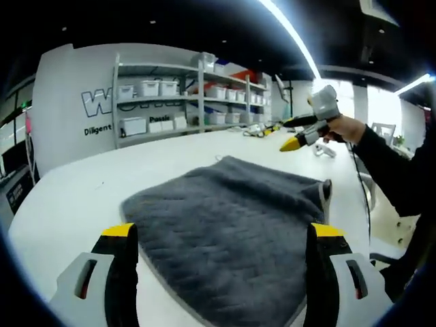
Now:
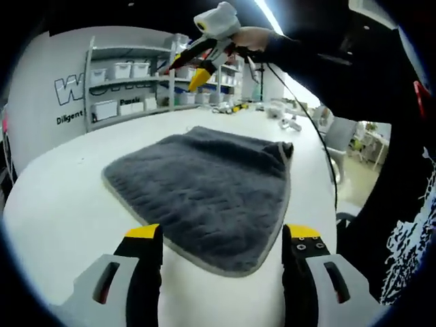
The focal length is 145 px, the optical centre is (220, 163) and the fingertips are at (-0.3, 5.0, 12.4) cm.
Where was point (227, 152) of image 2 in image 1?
[260, 196]
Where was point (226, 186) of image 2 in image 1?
[257, 244]
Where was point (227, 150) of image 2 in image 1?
[260, 193]
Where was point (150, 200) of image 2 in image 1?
[170, 255]
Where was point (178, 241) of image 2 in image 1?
[197, 308]
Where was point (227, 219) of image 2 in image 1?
[256, 288]
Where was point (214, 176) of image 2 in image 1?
[244, 230]
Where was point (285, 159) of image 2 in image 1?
[324, 204]
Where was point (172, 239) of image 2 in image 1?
[191, 304]
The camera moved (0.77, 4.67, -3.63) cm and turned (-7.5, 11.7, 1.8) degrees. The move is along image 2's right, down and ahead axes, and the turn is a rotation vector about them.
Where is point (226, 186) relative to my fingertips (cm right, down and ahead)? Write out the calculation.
Same point in image 1: (257, 244)
Lens distortion: too large to triangulate
Depth: about 21.5 cm
Right of the camera = (x - centre x) * depth / focal length = (226 - 220) * 21.5 / 145 = 0.9 cm
Down from the camera = (y - centre y) * depth / focal length = (186 - 163) * 21.5 / 145 = 3.4 cm
Offset = (right, down, depth) - fingertips = (0.9, 3.4, 21.5) - (-0.3, 5.0, 12.4) = (1.2, -1.6, 9.1) cm
Is that point where the fingertips would close? no
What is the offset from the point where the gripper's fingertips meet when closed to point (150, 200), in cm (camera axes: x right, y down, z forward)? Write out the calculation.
Same point in image 1: (170, 255)
Lens distortion: too large to triangulate
Depth: about 17.8 cm
Right of the camera: about -9.6 cm
Down from the camera: about 5.1 cm
Offset = (right, down, depth) - fingertips = (-9.6, 5.1, 17.8) - (-0.3, 5.0, 12.4) = (-9.3, 0.1, 5.4) cm
Is that point where the fingertips would close? no
